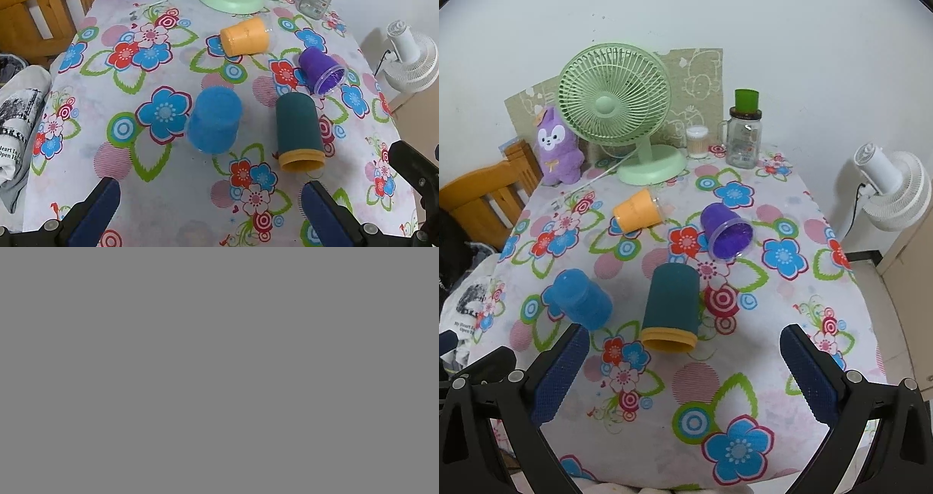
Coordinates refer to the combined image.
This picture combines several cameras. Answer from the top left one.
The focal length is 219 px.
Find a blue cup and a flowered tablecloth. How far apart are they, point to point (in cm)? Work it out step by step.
Blue cup: at (214, 119), depth ≈ 23.9 cm
Flowered tablecloth: at (172, 210), depth ≈ 25.7 cm
Difference in the image plane ≈ 12.7 cm
Depth difference = 25.7 - 23.9 = 1.8 cm
Distance = √(difference in the image plane² + depth difference²) = √(12.7² + 1.8²) = 12.8 cm
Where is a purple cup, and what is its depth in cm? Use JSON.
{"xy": [322, 70], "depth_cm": 33.0}
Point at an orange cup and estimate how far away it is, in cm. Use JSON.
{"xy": [244, 36], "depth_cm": 35.3}
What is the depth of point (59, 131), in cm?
28.7
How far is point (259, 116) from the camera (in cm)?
33.9
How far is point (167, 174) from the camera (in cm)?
28.0
